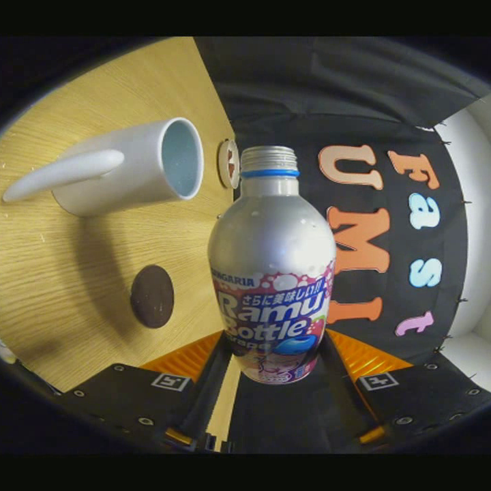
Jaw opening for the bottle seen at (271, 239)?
5.5 centimetres.
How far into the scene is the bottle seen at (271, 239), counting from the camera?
8.4 centimetres.
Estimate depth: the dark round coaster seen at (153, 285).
24.6 centimetres.
